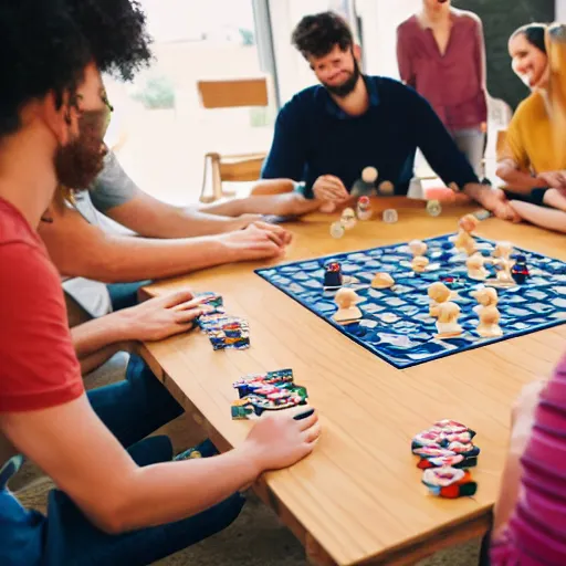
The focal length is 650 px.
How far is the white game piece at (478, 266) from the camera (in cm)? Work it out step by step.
Edges: (477, 252), (477, 280)
Physical size: about 5.5 cm
Size in the image = 280 - 252 = 28 px
Depth = focal length * physical size / size in the image = 650 * 5.5 / 28 = 127.7 cm
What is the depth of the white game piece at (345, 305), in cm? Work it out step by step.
Edges: (345, 287), (345, 323)
Physical size: about 6.3 cm
Size in the image = 323 - 287 = 36 px
Depth = focal length * physical size / size in the image = 650 * 6.3 / 36 = 113.8 cm
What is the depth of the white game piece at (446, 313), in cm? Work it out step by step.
Edges: (441, 282), (446, 337)
Physical size: about 8.9 cm
Size in the image = sqrt((446 - 441)^2 + (337 - 282)^2) = 55 px
Depth = focal length * physical size / size in the image = 650 * 8.9 / 55 = 105.2 cm
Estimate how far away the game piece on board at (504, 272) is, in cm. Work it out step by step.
Edges: (502, 257), (502, 286)
Physical size: about 5.5 cm
Size in the image = 286 - 257 = 29 px
Depth = focal length * physical size / size in the image = 650 * 5.5 / 29 = 123.3 cm
